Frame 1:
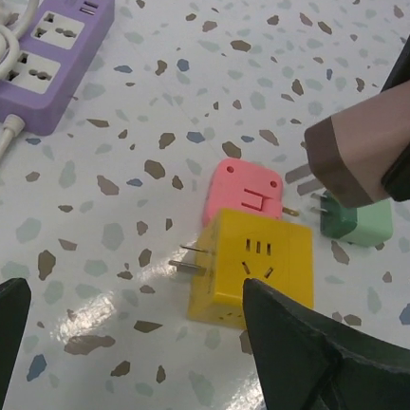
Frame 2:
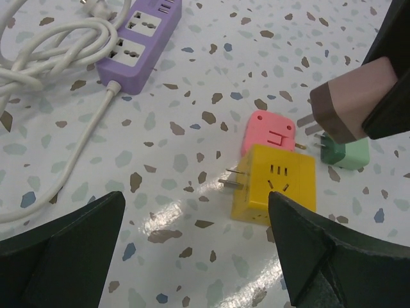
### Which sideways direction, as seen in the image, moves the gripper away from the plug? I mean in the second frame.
left

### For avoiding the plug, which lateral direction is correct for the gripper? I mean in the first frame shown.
left

